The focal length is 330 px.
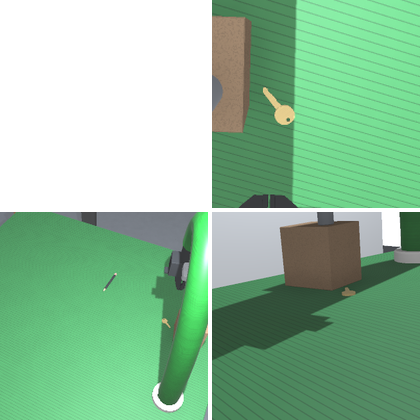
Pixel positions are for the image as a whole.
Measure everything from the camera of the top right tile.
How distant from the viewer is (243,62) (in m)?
0.22

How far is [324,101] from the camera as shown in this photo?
0.33m

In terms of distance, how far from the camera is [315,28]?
1.023 feet

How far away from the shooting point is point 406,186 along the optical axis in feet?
1.18
